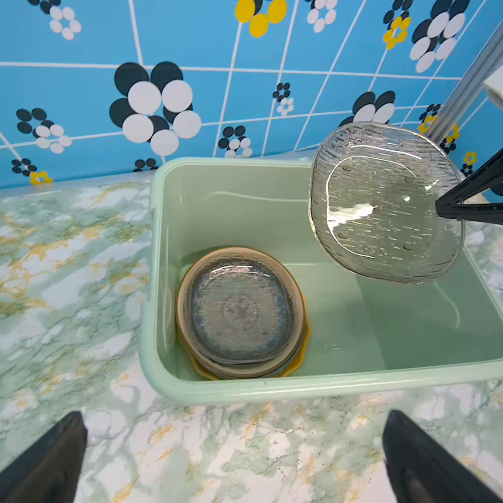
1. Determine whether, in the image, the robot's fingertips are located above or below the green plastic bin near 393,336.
below
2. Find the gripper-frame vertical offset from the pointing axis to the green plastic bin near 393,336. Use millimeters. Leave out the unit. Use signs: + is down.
214
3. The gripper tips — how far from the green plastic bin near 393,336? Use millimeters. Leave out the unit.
432
